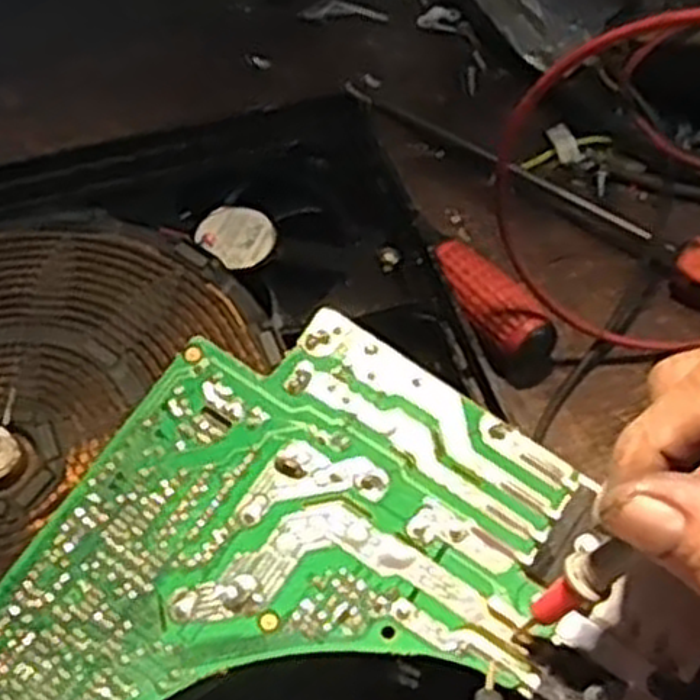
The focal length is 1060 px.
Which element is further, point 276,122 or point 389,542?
point 276,122

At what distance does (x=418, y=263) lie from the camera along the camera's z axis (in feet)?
1.26

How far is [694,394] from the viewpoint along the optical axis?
0.22 meters

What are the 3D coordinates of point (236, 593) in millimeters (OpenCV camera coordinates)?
(-30, 64, 277)

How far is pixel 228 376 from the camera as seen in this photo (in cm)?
29.8

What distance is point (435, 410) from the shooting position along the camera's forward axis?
0.30 meters

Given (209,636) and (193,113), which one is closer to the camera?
(209,636)

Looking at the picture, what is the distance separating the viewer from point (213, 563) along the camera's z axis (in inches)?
11.03

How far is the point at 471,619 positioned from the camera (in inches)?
10.93

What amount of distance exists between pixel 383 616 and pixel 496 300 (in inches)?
5.56

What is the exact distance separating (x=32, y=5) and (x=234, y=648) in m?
0.36

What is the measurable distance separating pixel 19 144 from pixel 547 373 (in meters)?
0.24

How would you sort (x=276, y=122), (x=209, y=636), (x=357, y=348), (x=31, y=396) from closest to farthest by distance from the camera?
(x=209, y=636) < (x=357, y=348) < (x=31, y=396) < (x=276, y=122)

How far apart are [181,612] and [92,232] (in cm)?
14.5

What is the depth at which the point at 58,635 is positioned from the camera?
0.894 feet

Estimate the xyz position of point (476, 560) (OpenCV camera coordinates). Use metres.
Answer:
(0.034, 0.057, 0.283)

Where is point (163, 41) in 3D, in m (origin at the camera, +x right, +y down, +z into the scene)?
(-0.086, -0.141, 0.494)

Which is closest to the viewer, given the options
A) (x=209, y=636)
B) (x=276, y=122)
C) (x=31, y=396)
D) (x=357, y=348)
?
(x=209, y=636)

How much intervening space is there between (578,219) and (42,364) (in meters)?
0.21

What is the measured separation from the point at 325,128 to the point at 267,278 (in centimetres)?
8.2

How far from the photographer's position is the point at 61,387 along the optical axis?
1.101ft

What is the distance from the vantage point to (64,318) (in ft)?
1.14

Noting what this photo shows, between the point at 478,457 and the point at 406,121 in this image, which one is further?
the point at 406,121
